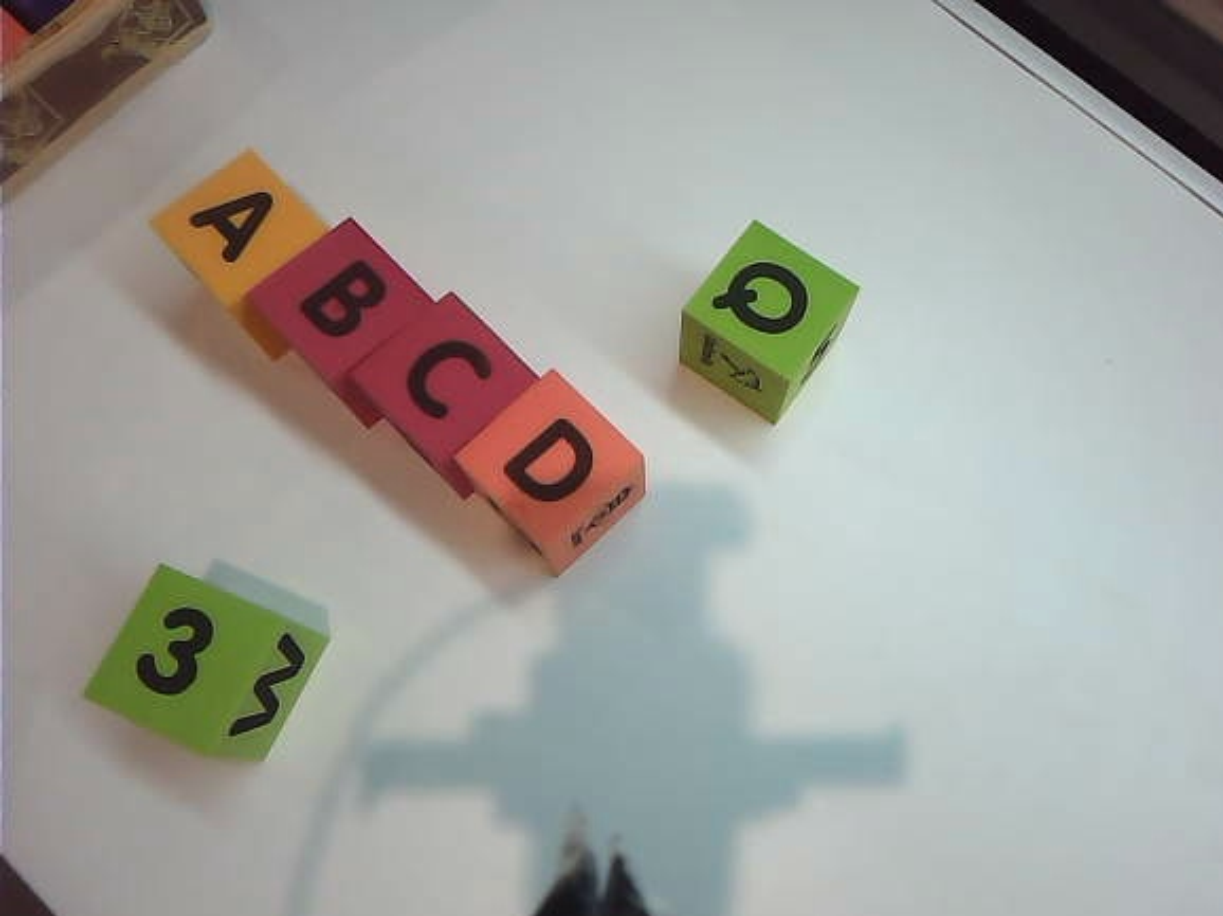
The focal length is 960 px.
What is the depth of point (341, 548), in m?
0.40
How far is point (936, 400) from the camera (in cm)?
42.3
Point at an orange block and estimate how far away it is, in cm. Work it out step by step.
Pixel: (561, 474)
Endpoints: (506, 517), (607, 421)
Size in the image = √((607 − 506)² + (517 − 421)²) = 139 px
Real size ≈ 5.2 cm
Depth = focal length × real size / size in the image = 960 × 5.2 / 139 = 35.9 cm
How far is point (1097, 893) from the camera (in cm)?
37.1
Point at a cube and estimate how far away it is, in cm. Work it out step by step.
Pixel: (769, 312)
Endpoints: (718, 387), (806, 255)
Size in the image = √((806 − 718)² + (387 − 255)²) = 159 px
Real size ≈ 6.5 cm
Depth = focal length × real size / size in the image = 960 × 6.5 / 159 = 39.2 cm
